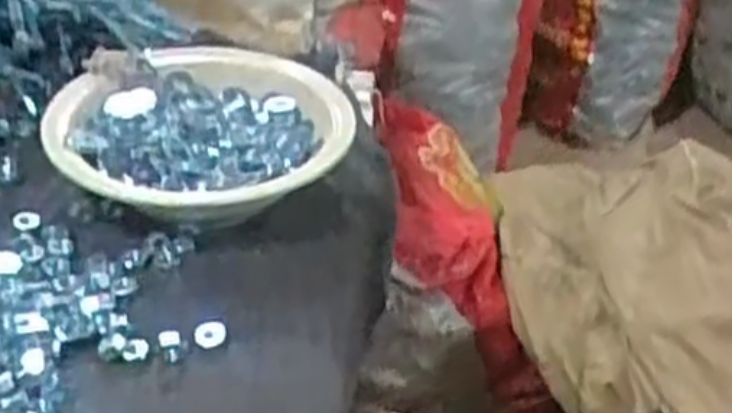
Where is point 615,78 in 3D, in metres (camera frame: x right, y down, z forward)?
(0.434, -0.222, 1.798)

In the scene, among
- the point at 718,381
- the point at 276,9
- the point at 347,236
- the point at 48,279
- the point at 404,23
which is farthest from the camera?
the point at 404,23

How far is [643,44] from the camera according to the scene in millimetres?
1785

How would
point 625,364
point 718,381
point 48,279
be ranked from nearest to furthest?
1. point 48,279
2. point 718,381
3. point 625,364

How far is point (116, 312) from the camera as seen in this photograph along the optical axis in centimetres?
51.2

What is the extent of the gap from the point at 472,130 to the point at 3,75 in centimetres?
72.2

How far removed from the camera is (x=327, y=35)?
0.87 meters

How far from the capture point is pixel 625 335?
81.2cm

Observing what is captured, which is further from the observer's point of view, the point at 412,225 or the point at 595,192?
the point at 595,192

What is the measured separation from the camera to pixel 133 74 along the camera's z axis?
0.66 meters

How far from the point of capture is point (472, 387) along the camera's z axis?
2.735 feet

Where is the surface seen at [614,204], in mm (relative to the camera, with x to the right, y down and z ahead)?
(225, -2, 935)

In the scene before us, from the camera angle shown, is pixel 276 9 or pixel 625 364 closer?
pixel 625 364

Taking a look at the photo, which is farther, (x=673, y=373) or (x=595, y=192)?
(x=595, y=192)

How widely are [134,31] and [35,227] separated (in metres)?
0.21

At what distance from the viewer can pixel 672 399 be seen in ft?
2.37

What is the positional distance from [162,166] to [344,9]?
0.38 meters

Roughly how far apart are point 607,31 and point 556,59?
10.2 cm

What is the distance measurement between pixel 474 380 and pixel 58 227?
38.6 centimetres

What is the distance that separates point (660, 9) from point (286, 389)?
4.715ft

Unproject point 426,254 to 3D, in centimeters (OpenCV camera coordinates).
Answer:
(4.8, 3.8, 81.6)

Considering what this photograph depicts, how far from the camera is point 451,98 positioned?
1261 mm

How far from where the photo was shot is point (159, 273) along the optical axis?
1.803ft
